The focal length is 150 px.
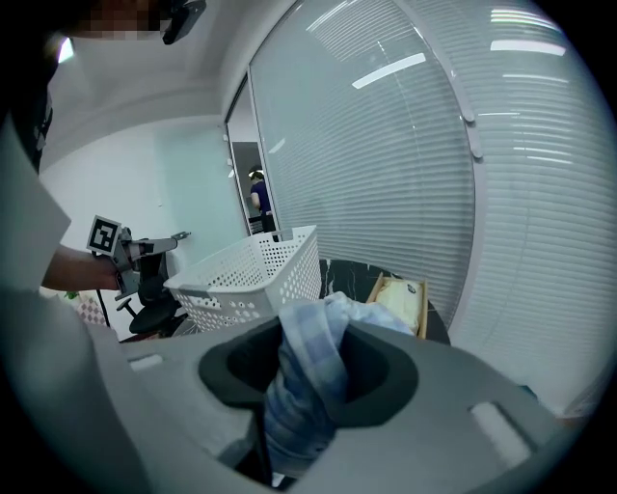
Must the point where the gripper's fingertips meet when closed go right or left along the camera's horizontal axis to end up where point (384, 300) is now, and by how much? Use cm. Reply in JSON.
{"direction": "right", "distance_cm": 16.5}

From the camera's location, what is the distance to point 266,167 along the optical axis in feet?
3.25

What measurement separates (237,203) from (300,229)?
1.64m

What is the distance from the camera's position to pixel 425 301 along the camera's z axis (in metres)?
0.24

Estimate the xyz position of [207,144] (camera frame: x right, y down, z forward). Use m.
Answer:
(-1.277, -1.292, 1.378)

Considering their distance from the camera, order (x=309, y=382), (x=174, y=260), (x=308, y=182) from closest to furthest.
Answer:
(x=309, y=382) < (x=308, y=182) < (x=174, y=260)

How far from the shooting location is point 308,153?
2.227ft

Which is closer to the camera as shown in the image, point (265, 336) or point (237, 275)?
point (265, 336)

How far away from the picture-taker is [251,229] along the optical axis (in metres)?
1.97

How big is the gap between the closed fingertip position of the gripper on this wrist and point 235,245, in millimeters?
407

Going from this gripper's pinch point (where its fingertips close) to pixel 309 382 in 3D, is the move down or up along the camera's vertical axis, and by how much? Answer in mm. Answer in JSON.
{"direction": "down", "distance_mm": 30}

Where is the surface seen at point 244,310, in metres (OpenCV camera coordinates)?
(-0.088, 0.086, 0.179)

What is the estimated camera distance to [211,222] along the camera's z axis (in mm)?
1583

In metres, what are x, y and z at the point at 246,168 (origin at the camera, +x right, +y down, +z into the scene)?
(-0.934, -1.165, 1.903)

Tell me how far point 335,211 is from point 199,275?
601 mm

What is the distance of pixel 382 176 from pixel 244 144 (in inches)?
89.41

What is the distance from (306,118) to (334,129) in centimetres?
20.3

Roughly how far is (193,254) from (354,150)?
6.283ft

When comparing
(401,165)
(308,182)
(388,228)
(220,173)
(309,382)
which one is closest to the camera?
(309,382)

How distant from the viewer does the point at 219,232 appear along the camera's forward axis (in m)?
1.66

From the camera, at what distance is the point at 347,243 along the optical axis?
69.7 cm

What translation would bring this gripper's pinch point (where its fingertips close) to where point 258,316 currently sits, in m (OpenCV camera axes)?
(-0.062, 0.042, 0.075)

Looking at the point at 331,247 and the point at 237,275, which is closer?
the point at 237,275

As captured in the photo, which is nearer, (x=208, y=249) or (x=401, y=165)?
(x=401, y=165)

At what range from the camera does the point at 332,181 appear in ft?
2.10

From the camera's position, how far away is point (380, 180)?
481mm

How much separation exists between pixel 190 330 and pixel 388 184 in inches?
33.80
